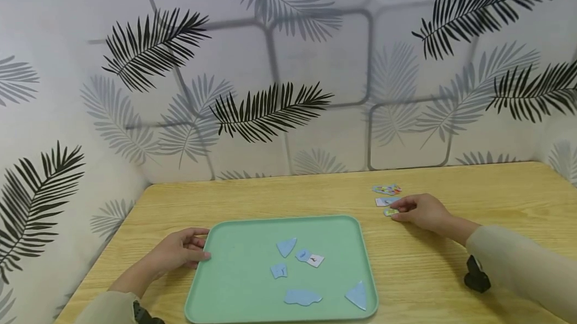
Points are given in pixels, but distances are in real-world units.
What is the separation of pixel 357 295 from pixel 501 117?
0.531 meters

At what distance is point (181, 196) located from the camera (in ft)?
2.344

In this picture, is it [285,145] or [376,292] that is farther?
[285,145]

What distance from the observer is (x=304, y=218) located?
23.17 inches

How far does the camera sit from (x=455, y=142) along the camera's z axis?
661mm

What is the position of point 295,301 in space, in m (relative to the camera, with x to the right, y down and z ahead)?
(0.012, 0.247, 0.445)

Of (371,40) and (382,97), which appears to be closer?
(371,40)

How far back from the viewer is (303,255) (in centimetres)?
51.4

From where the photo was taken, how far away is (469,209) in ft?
1.854

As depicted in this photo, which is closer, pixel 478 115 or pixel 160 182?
pixel 478 115

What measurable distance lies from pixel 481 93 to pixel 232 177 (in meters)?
0.609

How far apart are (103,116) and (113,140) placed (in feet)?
0.204

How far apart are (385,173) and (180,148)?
506 millimetres

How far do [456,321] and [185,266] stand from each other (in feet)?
1.490

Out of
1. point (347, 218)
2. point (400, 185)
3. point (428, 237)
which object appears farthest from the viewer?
point (400, 185)

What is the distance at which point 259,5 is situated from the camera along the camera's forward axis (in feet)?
1.691

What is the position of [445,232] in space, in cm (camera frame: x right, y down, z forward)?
(26.4, 13.1, 46.6)

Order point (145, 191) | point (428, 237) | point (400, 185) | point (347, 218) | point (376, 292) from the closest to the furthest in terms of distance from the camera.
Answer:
point (376, 292) → point (428, 237) → point (347, 218) → point (400, 185) → point (145, 191)

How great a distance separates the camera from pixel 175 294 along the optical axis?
0.487 m

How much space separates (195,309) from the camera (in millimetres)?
450

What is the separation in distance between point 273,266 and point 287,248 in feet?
0.157

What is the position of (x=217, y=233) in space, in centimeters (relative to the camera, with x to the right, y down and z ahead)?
(-14.4, 16.1, 57.7)

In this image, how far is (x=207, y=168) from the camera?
2.408ft
